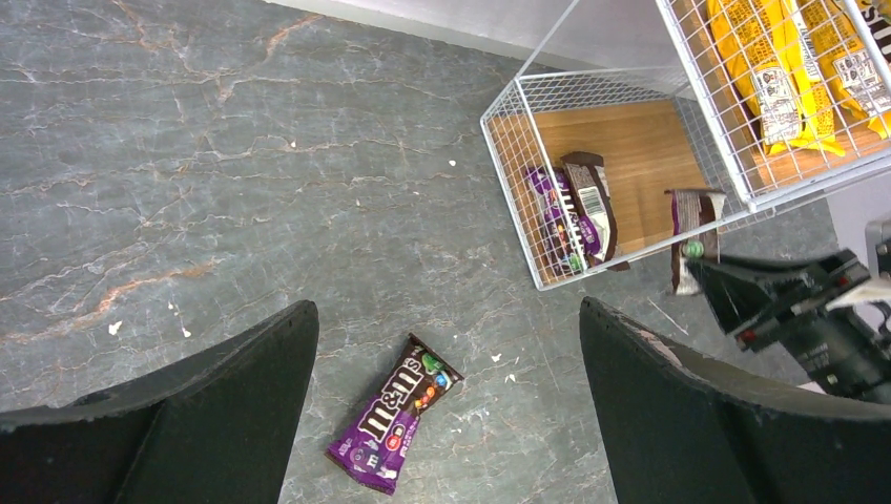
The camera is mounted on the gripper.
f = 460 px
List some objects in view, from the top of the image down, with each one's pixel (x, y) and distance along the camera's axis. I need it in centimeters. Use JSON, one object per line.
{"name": "yellow candy bag", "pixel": [749, 36], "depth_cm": 25.8}
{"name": "yellow candy bag", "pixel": [853, 81], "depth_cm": 27.4}
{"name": "yellow candy bag", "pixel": [815, 107], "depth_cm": 26.4}
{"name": "white wire basket", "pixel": [656, 130], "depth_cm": 58.4}

